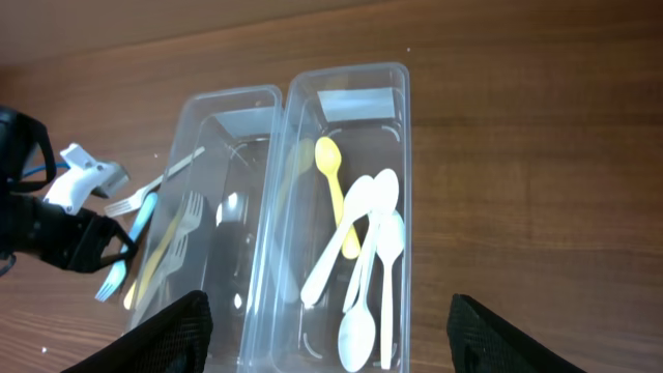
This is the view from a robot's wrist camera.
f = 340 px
Of point (136, 143) and point (377, 250), the lower depth value goes to point (377, 250).
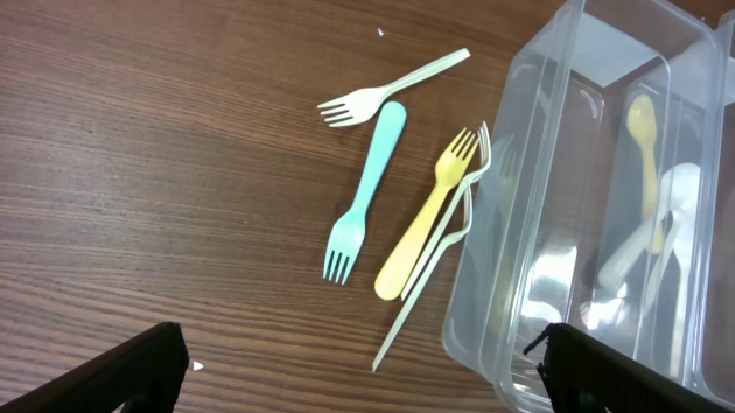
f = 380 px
Of point (270, 197) and point (628, 260), the lower depth value goes to point (270, 197).
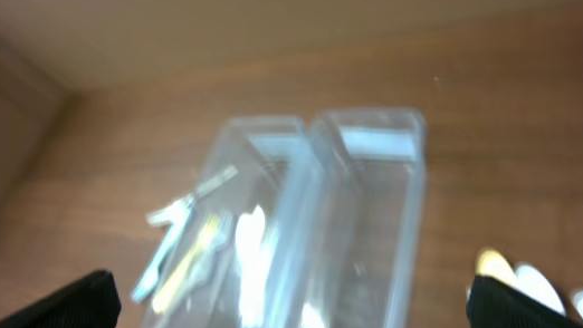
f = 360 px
Of point (351, 18) and point (133, 117), the lower depth value goes to point (351, 18).
